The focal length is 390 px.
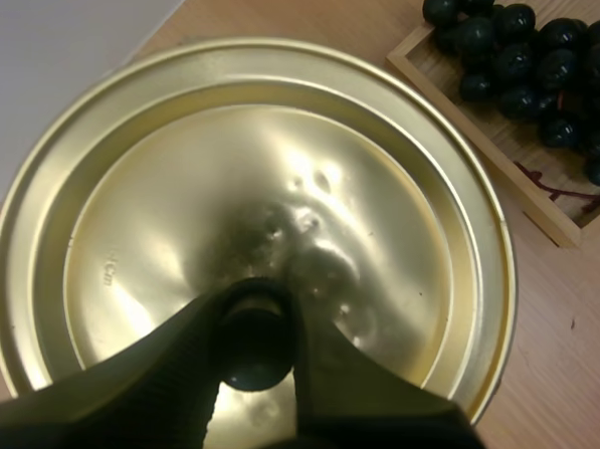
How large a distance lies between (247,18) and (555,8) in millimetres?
203

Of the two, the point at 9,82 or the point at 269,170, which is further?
the point at 9,82

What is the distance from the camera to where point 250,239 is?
0.495ft

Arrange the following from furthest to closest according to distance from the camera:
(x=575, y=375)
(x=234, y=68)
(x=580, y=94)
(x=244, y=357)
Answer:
(x=575, y=375), (x=580, y=94), (x=234, y=68), (x=244, y=357)

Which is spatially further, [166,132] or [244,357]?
[166,132]

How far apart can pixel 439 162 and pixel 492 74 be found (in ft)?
0.360

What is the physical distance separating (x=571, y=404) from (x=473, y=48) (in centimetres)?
22.2

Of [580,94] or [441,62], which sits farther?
[441,62]

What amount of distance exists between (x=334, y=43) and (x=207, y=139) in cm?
16.6

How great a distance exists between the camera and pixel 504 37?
0.212m

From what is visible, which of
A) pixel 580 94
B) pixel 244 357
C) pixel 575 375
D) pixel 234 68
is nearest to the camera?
pixel 244 357

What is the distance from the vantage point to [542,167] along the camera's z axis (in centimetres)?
23.7

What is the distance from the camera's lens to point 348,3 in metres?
0.269

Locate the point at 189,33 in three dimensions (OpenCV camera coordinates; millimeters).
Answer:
(-83, -144, 291)

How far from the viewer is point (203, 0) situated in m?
0.289

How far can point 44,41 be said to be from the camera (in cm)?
24.2

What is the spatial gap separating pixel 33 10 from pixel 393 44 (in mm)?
222

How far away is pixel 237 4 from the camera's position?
0.284 metres

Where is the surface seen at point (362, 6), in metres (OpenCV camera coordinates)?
(0.043, -0.152, 0.268)

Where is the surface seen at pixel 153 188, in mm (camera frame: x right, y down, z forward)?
(-56, -14, 149)

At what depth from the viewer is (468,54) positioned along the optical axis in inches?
8.53

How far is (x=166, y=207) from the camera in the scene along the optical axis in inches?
5.88

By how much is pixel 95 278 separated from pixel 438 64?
233 millimetres
